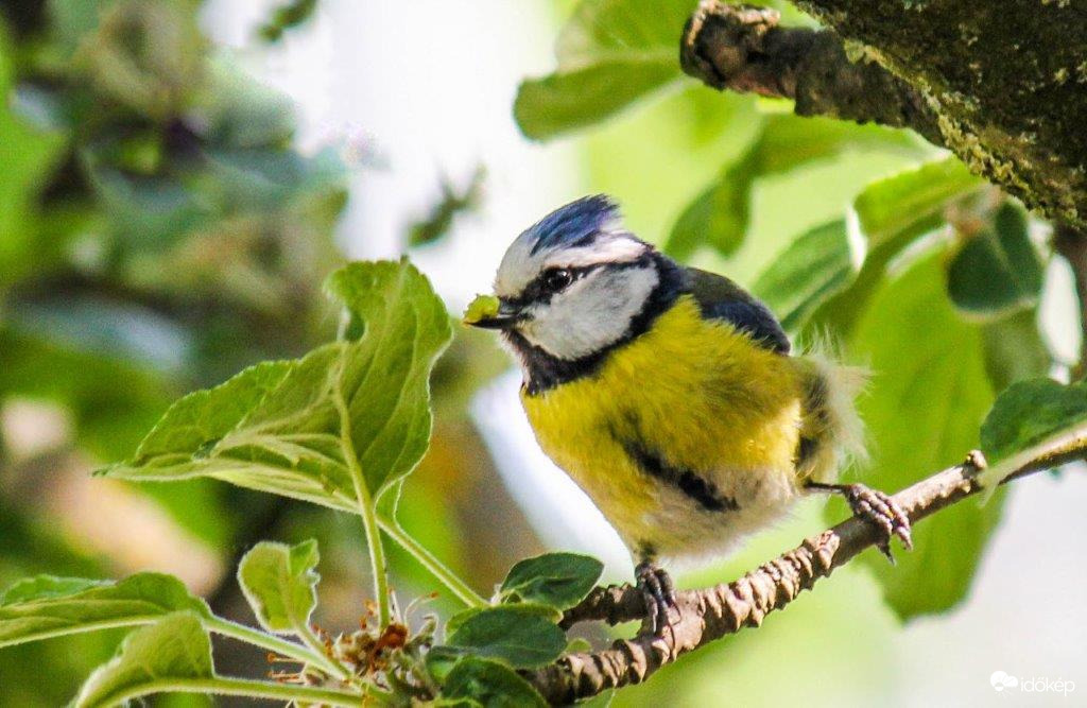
Tell me the distance between the camera and the green leaf @ (922, 429).
=> 0.28 m from the camera.
Depth to the spot at pixel (222, 525), please.
=> Roughly 0.39 m.
What is the Euclidean distance between the blue tit bird @ (671, 394) and the green leaf @ (922, 429)?
=> Around 0.04 m.
Where along the depth axis is the spot at pixel (262, 188), counting from the camera?
=> Maybe 0.34 m.
